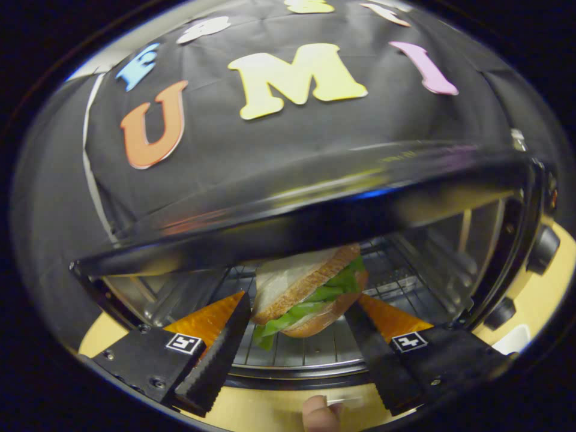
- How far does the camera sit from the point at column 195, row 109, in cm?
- 42.8 cm.
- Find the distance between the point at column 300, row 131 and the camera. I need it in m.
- 0.453 m.
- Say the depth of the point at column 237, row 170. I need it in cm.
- 48.7 cm.
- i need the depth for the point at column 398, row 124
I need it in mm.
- 418 mm.
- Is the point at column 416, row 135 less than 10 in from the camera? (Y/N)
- N.
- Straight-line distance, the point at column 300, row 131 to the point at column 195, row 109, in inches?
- 12.3 in.
